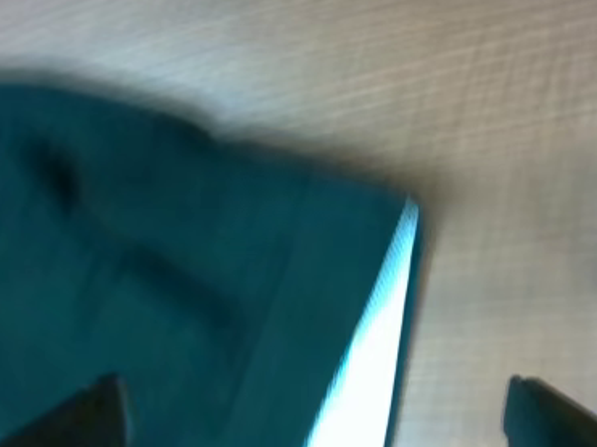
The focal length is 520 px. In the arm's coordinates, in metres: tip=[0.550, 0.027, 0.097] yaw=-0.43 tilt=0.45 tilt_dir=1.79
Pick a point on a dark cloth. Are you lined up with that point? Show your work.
Dark cloth: pixel (66, 243)
Where the gripper would land: (408, 283)
Gap right in the picture ~ -0.160 m
Gap up in the picture ~ 0.007 m
Picture right, in the arm's axes = (cos(yaw), sin(yaw)) = (cos(-0.43), sin(-0.43)) = (0.909, -0.417)
Picture up, in the arm's axes = (-sin(yaw), cos(yaw)) = (0.417, 0.909)
Move = gap right * picture right + gap up * picture up = -0.160 * (0.909, -0.417) + 0.007 * (0.417, 0.909) = (-0.143, 0.073) m
Target = tip + move = (0.550, 0.027) + (-0.143, 0.073) = (0.407, 0.100) m
Distance to move = sqrt((-0.143)**2 + 0.073**2) = 0.161 m
Lined up (within 0.02 m)? 0.161 >= 0.02, so no
